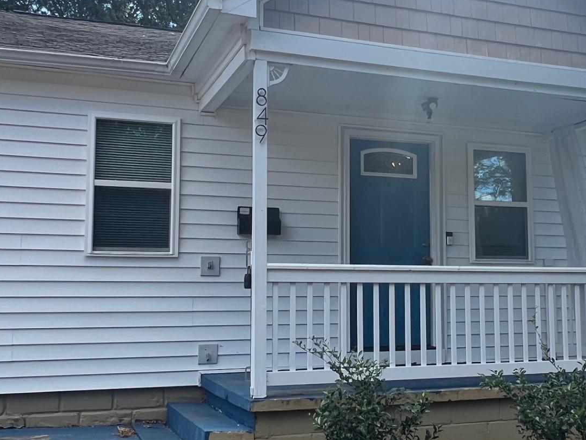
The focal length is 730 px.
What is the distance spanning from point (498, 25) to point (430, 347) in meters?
2.89

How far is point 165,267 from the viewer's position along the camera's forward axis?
20.2 feet

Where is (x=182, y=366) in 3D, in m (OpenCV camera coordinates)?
(-0.89, 1.19, 6.11)

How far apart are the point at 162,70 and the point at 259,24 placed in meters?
1.44

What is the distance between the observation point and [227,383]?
18.1 feet

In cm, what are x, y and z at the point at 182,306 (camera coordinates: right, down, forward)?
(-90, 71, 615)

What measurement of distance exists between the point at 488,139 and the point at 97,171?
143 inches

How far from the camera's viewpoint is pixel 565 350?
536cm

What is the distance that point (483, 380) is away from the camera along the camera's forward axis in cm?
455

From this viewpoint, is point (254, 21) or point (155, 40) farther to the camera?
point (155, 40)

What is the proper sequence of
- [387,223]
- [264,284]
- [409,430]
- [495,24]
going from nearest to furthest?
1. [409,430]
2. [264,284]
3. [495,24]
4. [387,223]

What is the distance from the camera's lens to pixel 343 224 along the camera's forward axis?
6.58 meters

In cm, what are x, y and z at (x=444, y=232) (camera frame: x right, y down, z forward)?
(142, 12, 681)

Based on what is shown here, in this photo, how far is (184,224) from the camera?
6.24 m

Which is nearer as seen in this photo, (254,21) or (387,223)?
(254,21)

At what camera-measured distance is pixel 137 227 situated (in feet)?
20.2

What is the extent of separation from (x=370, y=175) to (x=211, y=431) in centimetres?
301

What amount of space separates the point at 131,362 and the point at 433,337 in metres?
2.64

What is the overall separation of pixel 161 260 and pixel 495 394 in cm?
287

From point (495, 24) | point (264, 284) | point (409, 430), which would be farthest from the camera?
point (495, 24)

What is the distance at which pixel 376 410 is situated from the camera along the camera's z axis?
12.6 ft

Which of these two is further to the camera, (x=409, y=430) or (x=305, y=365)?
(x=305, y=365)

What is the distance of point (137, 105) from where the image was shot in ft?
20.5
